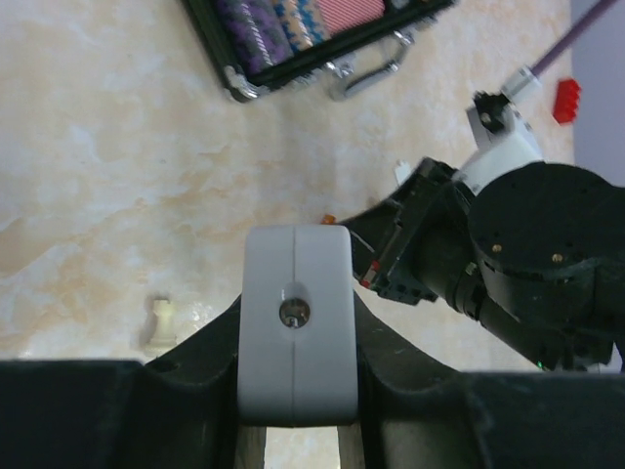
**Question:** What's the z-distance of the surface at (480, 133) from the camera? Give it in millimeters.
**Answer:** 277 millimeters

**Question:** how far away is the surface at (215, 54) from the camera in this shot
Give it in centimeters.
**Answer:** 29.8 centimeters

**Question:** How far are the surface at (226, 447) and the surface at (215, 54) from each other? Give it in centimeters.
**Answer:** 28.8 centimeters

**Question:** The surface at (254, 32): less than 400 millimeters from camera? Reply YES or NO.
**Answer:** YES

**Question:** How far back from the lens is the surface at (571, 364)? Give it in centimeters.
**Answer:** 21.4 centimeters

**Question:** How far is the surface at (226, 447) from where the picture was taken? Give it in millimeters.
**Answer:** 67 millimeters

